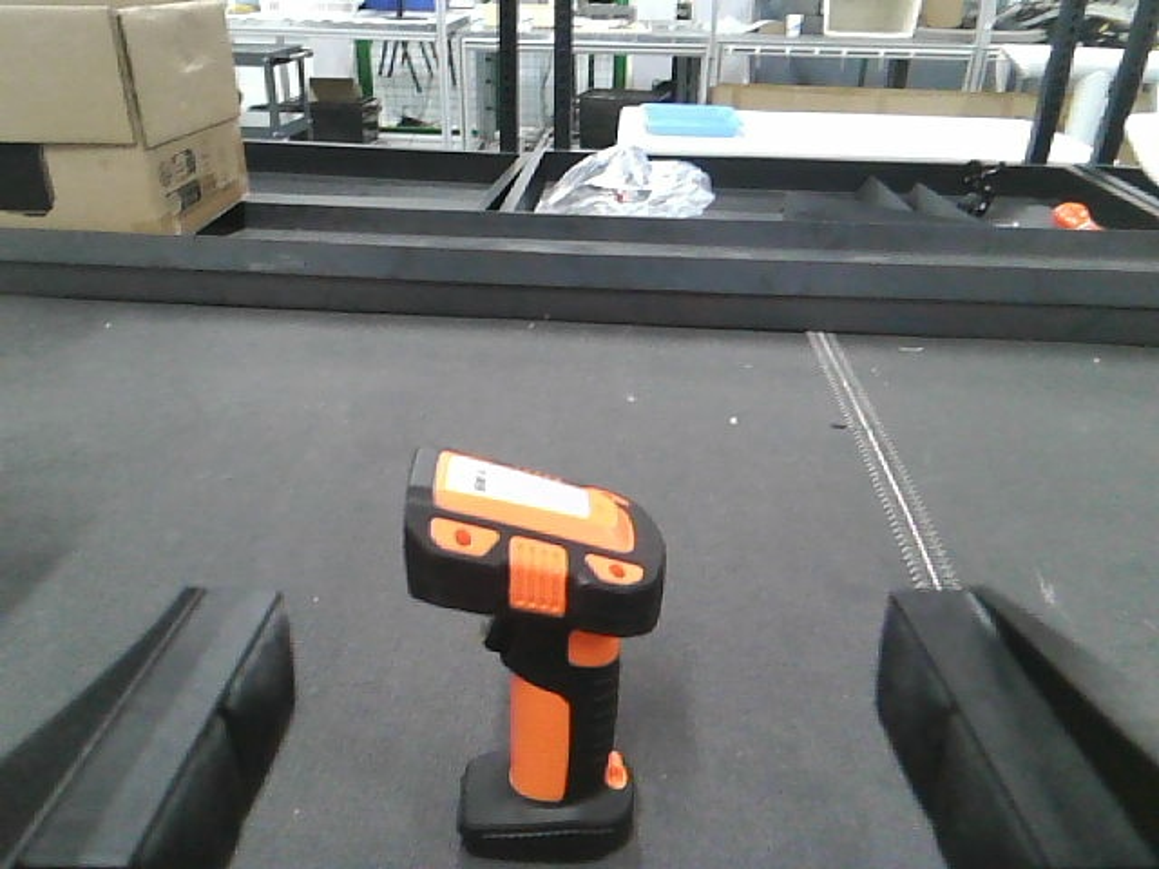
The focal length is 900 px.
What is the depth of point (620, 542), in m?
0.333
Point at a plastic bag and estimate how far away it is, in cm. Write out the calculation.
Pixel: (618, 181)
Endpoints: (561, 179), (711, 184)
Size in the image = √((711 − 561)² + (184 − 179)²) = 150 px
Actual size ≈ 28.4 cm
Depth = focal length × actual size / size in the image = 900 × 28.4 / 150 = 170.4 cm
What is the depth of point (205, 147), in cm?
110.1
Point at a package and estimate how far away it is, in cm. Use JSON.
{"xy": [118, 127], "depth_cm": 93.5}
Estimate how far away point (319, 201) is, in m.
1.201
